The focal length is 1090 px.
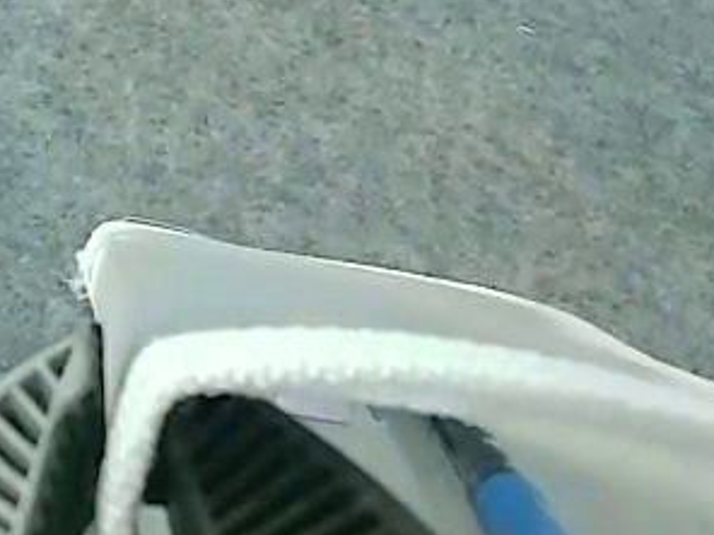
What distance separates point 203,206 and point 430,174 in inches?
2.68

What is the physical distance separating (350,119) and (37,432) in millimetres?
223

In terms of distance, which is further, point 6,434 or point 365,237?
point 365,237

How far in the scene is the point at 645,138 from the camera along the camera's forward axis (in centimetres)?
34.3

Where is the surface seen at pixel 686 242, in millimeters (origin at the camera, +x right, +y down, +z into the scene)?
(95, -8, 331)

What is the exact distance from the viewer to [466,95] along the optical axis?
0.338 m

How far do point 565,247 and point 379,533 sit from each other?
23.1cm

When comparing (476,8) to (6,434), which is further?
(476,8)

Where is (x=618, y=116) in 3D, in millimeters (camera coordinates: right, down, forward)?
(79, -46, 345)

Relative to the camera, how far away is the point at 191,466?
4.47 inches

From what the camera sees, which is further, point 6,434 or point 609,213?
point 609,213

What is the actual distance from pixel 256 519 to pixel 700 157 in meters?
0.270

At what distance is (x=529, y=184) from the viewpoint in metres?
0.329

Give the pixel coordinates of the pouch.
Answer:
[469,367]

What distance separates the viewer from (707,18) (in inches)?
14.49

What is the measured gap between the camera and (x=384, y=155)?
1.061 ft

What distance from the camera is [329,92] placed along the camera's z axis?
1.078 feet

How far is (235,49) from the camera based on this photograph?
32.8 centimetres
